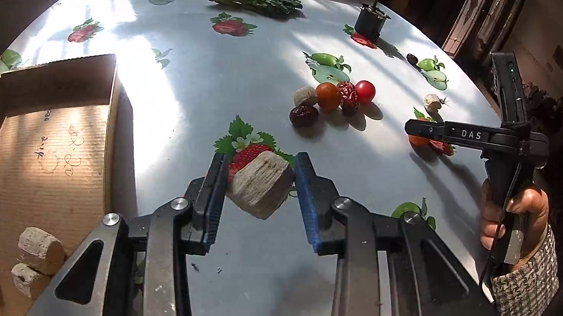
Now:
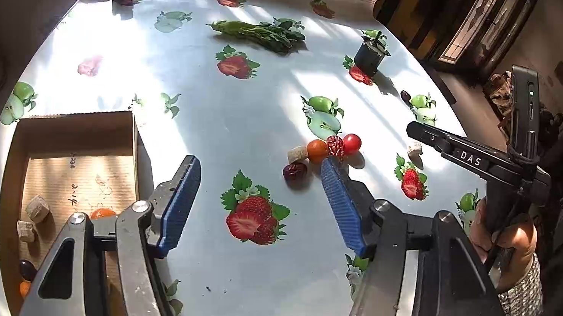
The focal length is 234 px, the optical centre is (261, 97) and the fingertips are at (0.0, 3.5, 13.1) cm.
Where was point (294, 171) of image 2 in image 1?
[303, 112]
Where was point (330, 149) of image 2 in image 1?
[342, 93]
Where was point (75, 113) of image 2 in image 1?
[57, 61]
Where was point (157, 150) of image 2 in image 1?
[141, 97]
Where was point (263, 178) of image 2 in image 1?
[265, 126]
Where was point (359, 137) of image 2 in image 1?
[372, 85]
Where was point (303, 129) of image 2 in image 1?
[308, 78]
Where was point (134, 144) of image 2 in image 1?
[113, 91]
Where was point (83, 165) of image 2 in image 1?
[58, 117]
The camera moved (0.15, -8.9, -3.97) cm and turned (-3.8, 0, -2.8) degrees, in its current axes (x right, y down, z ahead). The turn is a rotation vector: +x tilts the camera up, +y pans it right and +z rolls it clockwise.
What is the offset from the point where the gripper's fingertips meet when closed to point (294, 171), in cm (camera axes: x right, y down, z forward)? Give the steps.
In image 1: (303, 112)
Lens distortion: small
Without the rotation = (303, 112) rotated by (3.8, 0, 2.8) degrees = (302, 98)
Parallax in y = 98 - 171 = -73 px
Pixels from centre = 98 - 97 = 1 px
Depth = (focal length × move down - pixels from centre × move ahead) / parallax = (234 × (-8.9) - 1 × (-3.97)) / (-73) = (-2082.6 - (-3.97)) / (-73) = -2078.63 / (-73) = 28.5 cm
Right of the camera ≈ 4.1 cm
Down from the camera ≈ 9.4 cm
From the fingertips = (right, down, depth) - fingertips = (4.1, 9.4, 28.5) - (0.0, 3.5, 13.1) = (4.1, 5.9, 15.4) cm
Between the fingers? no
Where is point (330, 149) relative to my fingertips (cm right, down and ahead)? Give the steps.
In image 1: (342, 93)
Lens distortion: small
Without the rotation = (342, 93) rotated by (3.8, 0, 2.8) degrees = (343, 81)
Parallax in y = 81 - 149 = -68 px
Pixels from centre = 81 - 97 = -16 px
Depth = (focal length × move down - pixels from centre × move ahead) / parallax = (234 × (-8.9) - (-16) × (-3.97)) / (-68) = (-2082.6 - 63.52) / (-68) = -2146.12 / (-68) = 31.6 cm
Right of the camera ≈ 9.7 cm
Down from the camera ≈ 7.3 cm
From the fingertips = (right, down, depth) - fingertips = (9.7, 7.3, 31.6) - (0.0, 3.5, 13.1) = (9.7, 3.8, 18.5) cm
Between the fingers? no
